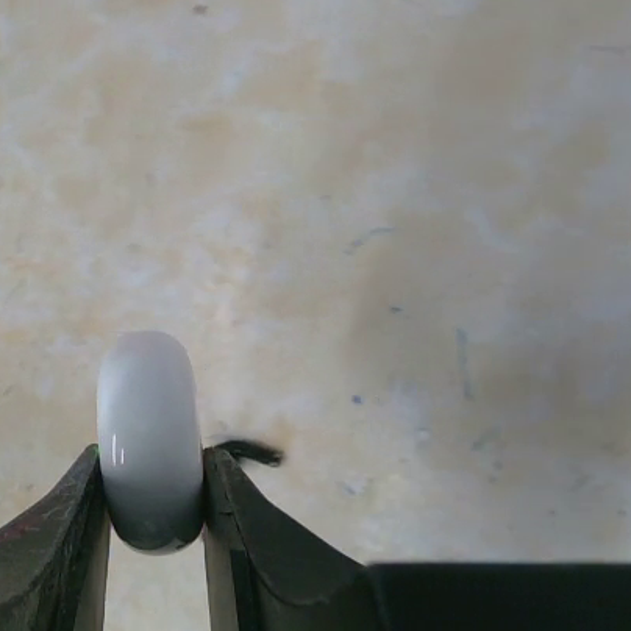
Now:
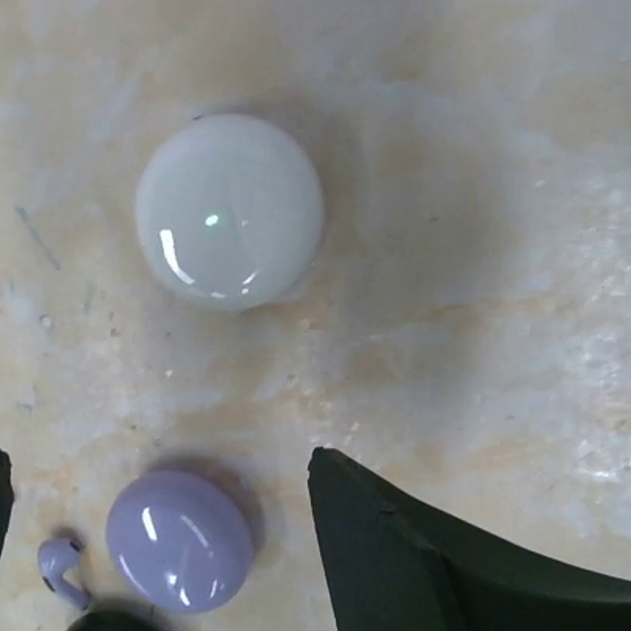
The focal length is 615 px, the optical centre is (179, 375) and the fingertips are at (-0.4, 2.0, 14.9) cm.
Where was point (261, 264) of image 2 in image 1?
out of view
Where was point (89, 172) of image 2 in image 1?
[562, 340]
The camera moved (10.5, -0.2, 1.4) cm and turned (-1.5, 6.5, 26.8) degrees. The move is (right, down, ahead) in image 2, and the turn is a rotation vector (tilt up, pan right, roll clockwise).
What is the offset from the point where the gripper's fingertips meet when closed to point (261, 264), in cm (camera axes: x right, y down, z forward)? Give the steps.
Match in image 1: out of view, so can't triangulate
Estimated depth: about 15.3 cm
Right of the camera = (x - centre x) * depth / focal length = (261 - 179) * 15.3 / 615 = 2.0 cm
Down from the camera = (y - centre y) * depth / focal length = (264 - 375) * 15.3 / 615 = -2.8 cm
Offset = (right, down, depth) - fingertips = (2.0, -2.8, 15.3) - (-0.4, 2.0, 14.9) = (2.4, -4.8, 0.4) cm
Between the fingers? no
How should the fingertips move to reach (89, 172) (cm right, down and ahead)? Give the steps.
Match in image 1: (562, 340)
Lens distortion: small
With the camera's turn undone = (562, 340) rotated by (1.5, -6.5, -26.8) degrees = (419, 182)
Shift in x = 419 - 89 = 330 px
Pixels from centre = 419 - 179 = 240 px
Depth = (focal length * move right - pixels from centre * move ahead) / shift = (615 * 10.5 - 240 * 1.4) / 330 = (6457.5 - 336) / 330 = 6121.5 / 330 = 18.6 cm
Right of the camera = (x - centre x) * depth / focal length = (89 - 179) * 18.6 / 615 = -2.7 cm
Down from the camera = (y - centre y) * depth / focal length = (172 - 375) * 18.6 / 615 = -6.1 cm
Offset = (right, down, depth) - fingertips = (-2.7, -6.1, 18.6) - (-0.4, 2.0, 14.9) = (-2.3, -8.1, 3.7) cm
Between the fingers? no
